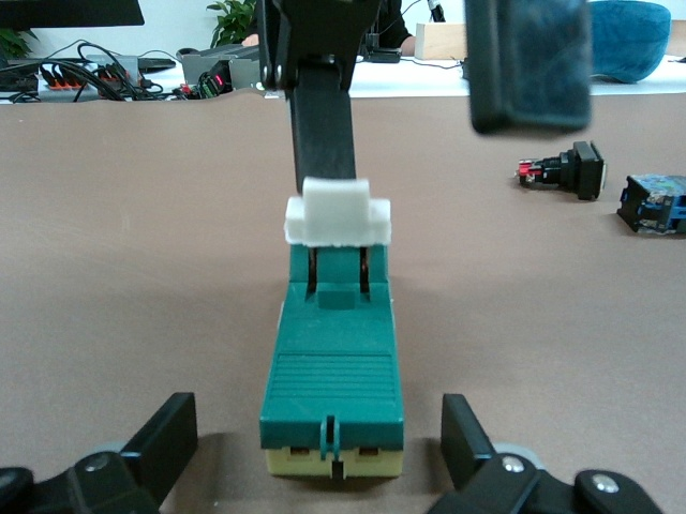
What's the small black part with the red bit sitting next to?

It's next to a blue and black block on the right side of the table.

I want to know how far the load switch @ x=333, y=375 is from the camera. Report lengths in cm.

About 13.4 cm.

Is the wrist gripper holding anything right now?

No, the two black fingers at the bottom are open with nothing clamped between them.

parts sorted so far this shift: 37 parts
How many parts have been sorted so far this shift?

37 parts have been sorted so far this shift.

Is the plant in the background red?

No, it's green.

